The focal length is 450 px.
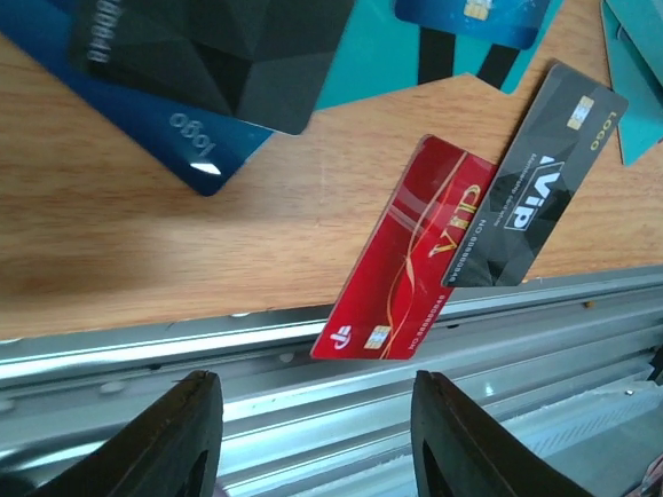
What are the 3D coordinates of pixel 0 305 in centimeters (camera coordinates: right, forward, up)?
(-7.5, 9.8, -1.3)

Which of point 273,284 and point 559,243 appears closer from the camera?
point 273,284

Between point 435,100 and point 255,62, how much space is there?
5.6cm

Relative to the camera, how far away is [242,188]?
113 millimetres

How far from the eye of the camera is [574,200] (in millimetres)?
192

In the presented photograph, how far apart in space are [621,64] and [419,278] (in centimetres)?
10.3

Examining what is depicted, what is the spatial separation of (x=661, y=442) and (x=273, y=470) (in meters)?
0.541

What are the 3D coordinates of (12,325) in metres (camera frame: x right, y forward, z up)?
(-0.075, 0.102, -0.018)

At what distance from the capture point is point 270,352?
0.537 ft

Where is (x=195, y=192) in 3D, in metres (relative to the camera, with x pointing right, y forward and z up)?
(-0.033, 0.107, 0.014)

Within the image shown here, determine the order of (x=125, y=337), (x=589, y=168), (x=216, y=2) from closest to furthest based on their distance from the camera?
(x=216, y=2)
(x=125, y=337)
(x=589, y=168)

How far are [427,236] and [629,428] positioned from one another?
39.7 centimetres

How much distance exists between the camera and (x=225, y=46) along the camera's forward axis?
9.2 centimetres

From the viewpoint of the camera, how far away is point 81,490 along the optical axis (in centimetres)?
5.2

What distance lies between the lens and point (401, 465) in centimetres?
23.3

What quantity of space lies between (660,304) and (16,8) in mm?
374

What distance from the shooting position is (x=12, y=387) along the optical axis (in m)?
0.119

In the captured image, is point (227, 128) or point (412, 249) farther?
point (412, 249)

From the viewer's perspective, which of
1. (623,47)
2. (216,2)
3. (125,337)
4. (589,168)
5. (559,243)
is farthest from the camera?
(559,243)

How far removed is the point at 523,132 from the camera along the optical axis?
0.151 metres

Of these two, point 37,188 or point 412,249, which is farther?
point 412,249

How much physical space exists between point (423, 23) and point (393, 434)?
17.9cm

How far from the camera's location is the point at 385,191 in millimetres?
137
